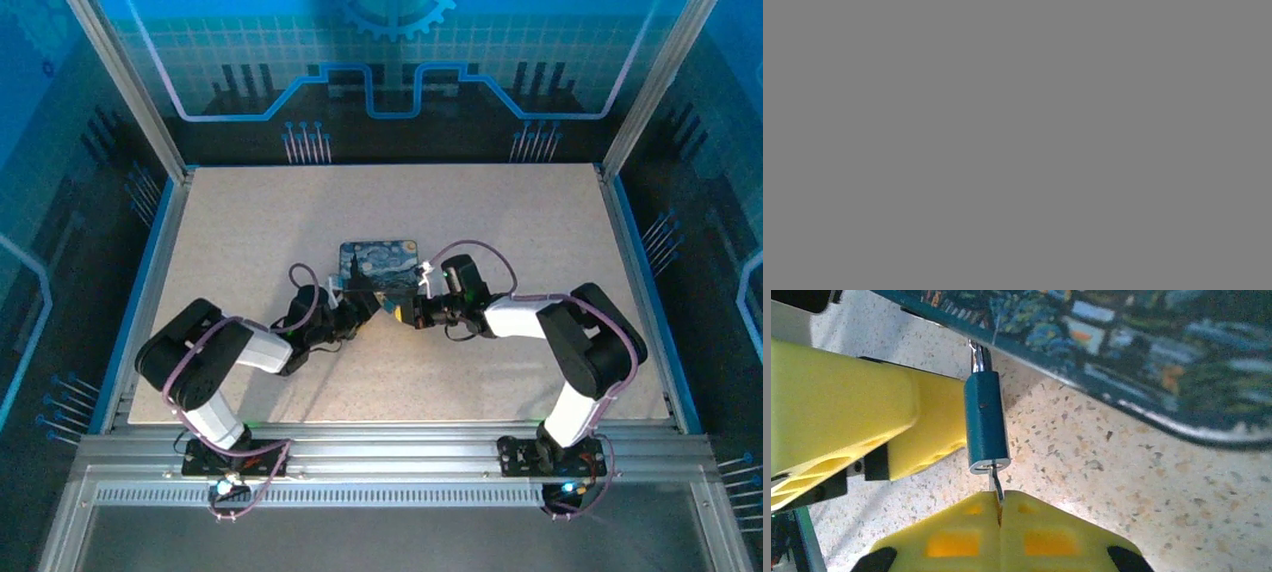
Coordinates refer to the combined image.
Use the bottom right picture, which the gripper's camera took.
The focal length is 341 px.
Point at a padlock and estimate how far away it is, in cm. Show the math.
Pixel: (986, 423)
Endpoints: (967, 423), (1004, 419)
Apparent span = √((1004 - 967)² + (423 - 419)²) = 37 px
Actual span ≈ 1.1 cm
Depth = focal length · actual span / apparent span = 341 · 1.1 / 37 = 10.1 cm
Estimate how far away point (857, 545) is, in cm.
25.8
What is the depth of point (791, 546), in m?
0.357
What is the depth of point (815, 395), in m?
0.083
